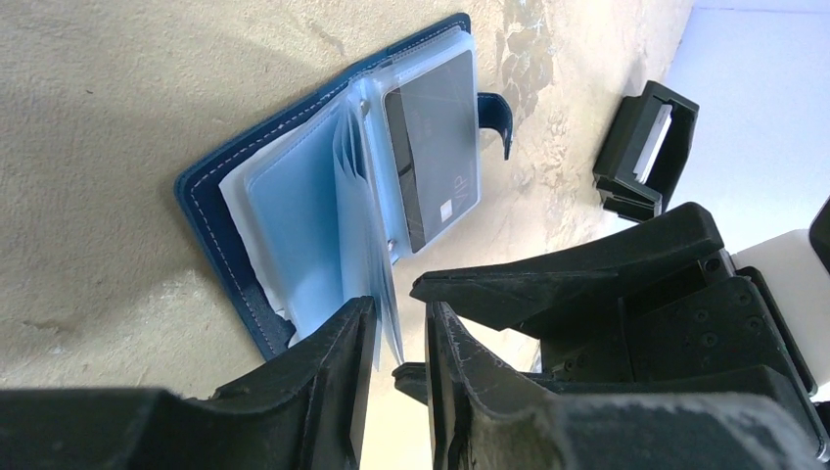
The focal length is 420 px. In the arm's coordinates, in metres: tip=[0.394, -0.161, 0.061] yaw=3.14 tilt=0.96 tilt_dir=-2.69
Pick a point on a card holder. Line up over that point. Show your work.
Card holder: at (292, 224)
Where the gripper would land: (317, 267)
Offset right in the picture ~ -0.008 m
Offset up in the picture ~ 0.022 m
Picture right, in the arm's axes = (cos(yaw), sin(yaw)) = (cos(3.14), sin(3.14)) = (-1.000, 0.002)
Picture up, in the arm's axes = (-sin(yaw), cos(yaw)) = (-0.002, -1.000)
Move = offset right * picture right + offset up * picture up = -0.008 * (-1.000, 0.002) + 0.022 * (-0.002, -1.000) = (0.008, -0.022) m
Goal = tip + move = (0.394, -0.161) + (0.008, -0.022) = (0.402, -0.183) m
Length of the move = sqrt(0.008**2 + (-0.022)**2) = 0.023 m
Lined up before moving (within 0.02 m)? 0.023 >= 0.02, so no
